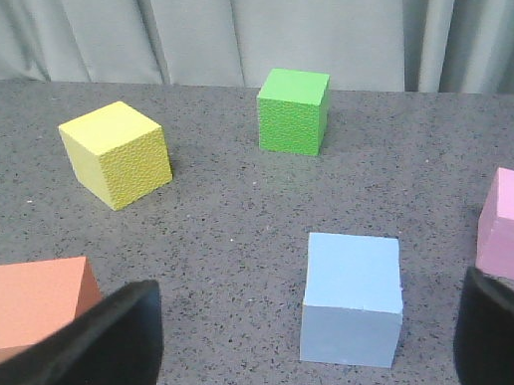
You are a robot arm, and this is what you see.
### How broad is the yellow textured cube at (114, 144)?
3.5 in

### Which is nearest the camera out of the yellow textured cube at (114, 144) and the green cube at (293, 98)?
the yellow textured cube

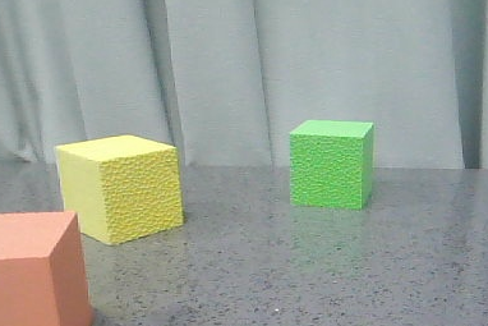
### Which is nearest the camera out of the green cube at (332, 151) and the orange cube at (5, 299)?
the orange cube

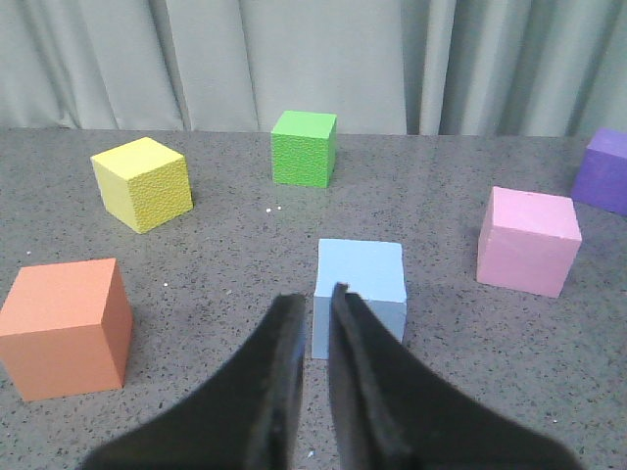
### Which is nearest the camera out of the big purple cube at (600, 186) and the orange cube at (66, 317)?
the orange cube

